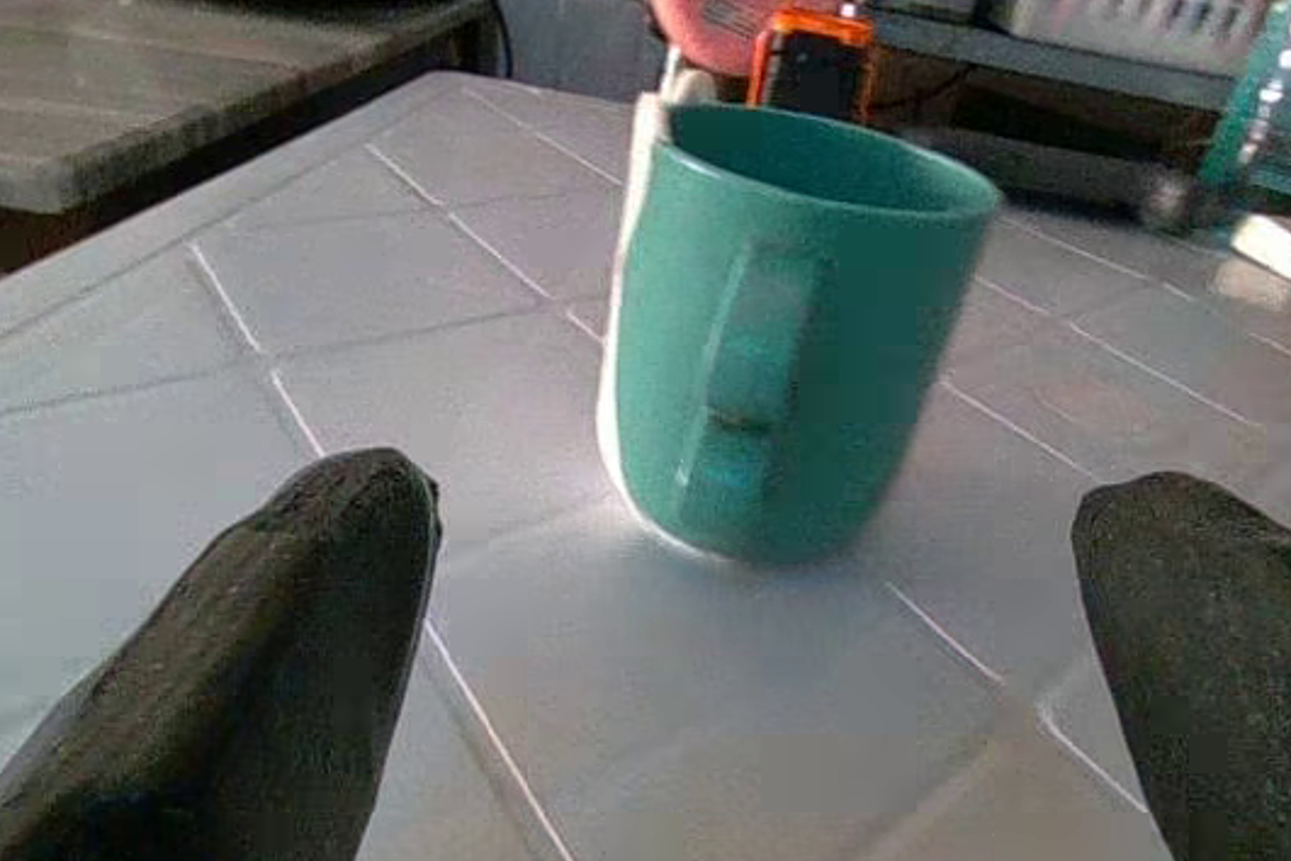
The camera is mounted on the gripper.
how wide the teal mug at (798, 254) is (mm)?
71 mm
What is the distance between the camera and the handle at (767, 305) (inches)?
7 in
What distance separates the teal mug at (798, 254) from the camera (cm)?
19 cm
